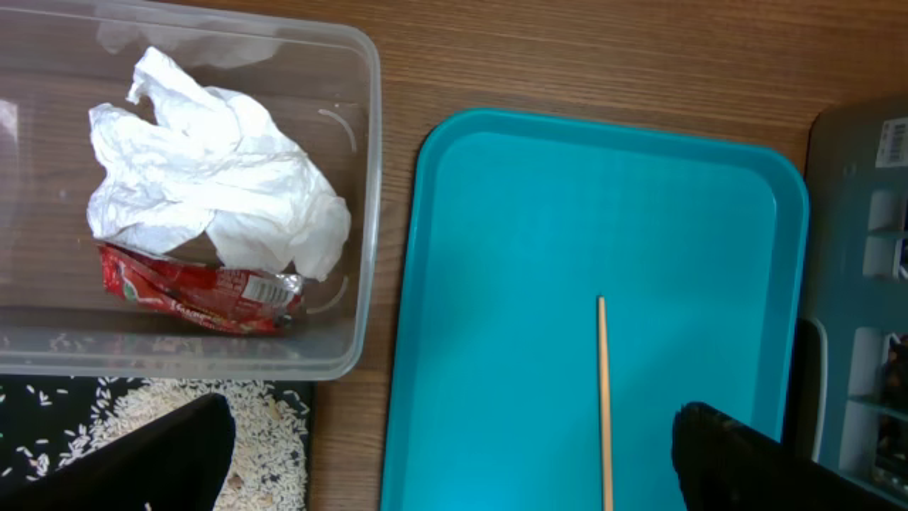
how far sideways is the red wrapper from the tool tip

Left by 0.149 metres.

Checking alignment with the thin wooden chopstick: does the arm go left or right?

Right.

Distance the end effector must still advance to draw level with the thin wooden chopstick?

0.224 metres.

